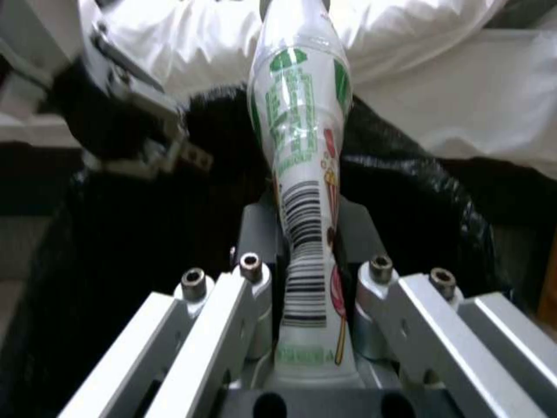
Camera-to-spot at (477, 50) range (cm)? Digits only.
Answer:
57.6
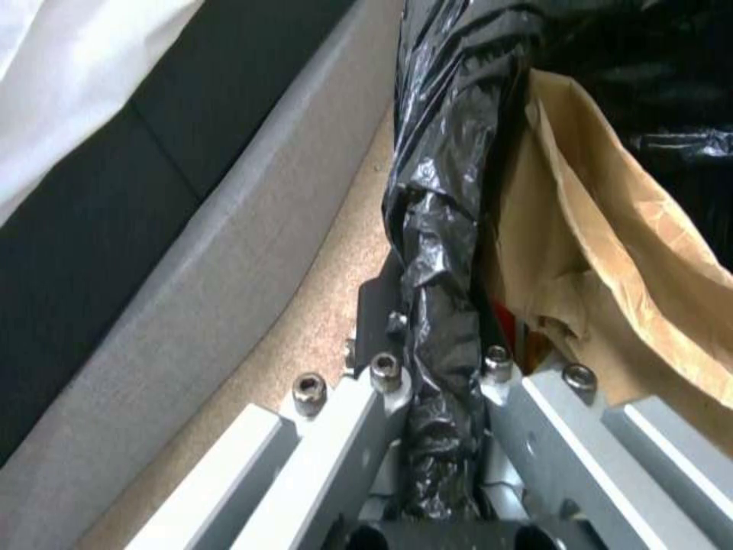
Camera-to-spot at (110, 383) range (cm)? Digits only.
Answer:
43.2
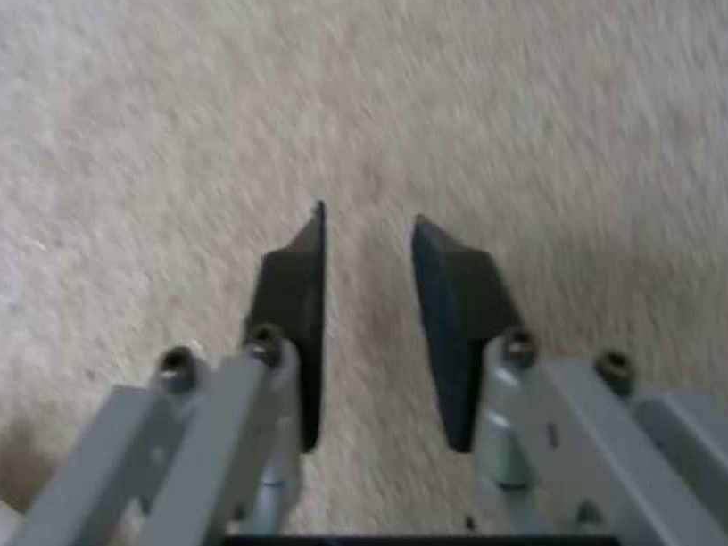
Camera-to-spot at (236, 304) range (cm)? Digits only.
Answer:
16.3
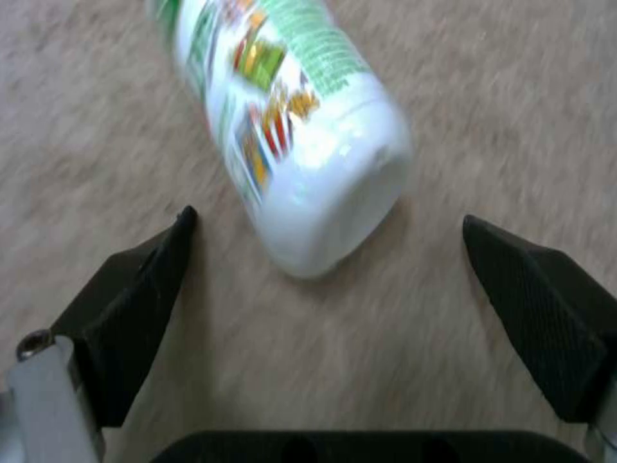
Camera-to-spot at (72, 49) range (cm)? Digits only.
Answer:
15.2
